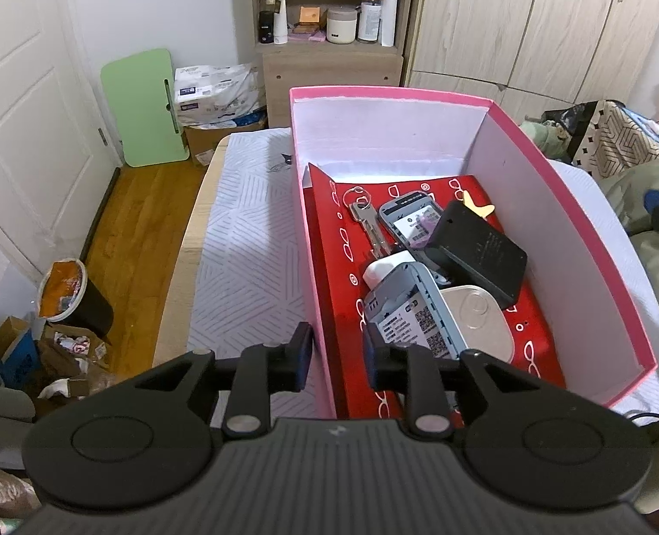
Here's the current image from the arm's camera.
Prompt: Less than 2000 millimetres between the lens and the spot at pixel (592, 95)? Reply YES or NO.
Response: YES

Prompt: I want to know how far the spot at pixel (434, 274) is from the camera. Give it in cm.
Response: 26.0

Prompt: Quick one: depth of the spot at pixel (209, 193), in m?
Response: 0.334

